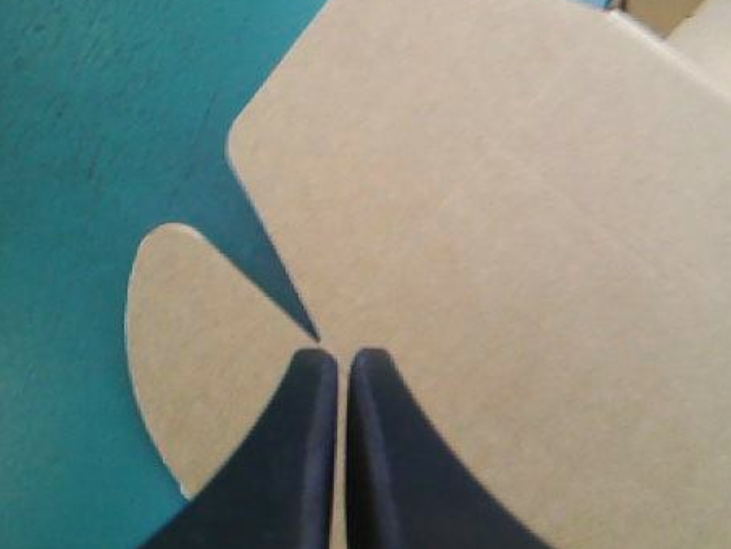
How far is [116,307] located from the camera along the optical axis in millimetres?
401

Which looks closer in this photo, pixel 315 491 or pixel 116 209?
pixel 315 491

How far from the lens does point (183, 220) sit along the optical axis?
1.331 ft

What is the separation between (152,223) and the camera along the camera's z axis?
40.8 centimetres

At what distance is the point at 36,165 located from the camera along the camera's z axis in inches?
16.62

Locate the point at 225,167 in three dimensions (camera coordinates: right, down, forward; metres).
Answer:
(-0.073, -0.056, 0.410)

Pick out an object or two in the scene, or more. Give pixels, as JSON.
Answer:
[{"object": "big flat panel", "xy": [513, 218]}]

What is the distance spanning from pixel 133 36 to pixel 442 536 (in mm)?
413

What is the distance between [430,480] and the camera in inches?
3.39

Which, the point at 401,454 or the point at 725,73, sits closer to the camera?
the point at 401,454

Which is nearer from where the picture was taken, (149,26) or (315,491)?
(315,491)

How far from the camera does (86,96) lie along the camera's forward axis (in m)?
0.43

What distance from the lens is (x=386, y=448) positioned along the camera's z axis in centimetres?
9.2

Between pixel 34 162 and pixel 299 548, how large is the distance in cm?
40.0

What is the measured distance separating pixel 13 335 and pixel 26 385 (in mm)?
27

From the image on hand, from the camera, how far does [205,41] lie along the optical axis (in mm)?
426

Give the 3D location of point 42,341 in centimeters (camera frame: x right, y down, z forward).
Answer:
(-16.2, 3.3, 40.1)

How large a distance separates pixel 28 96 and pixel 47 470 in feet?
0.66
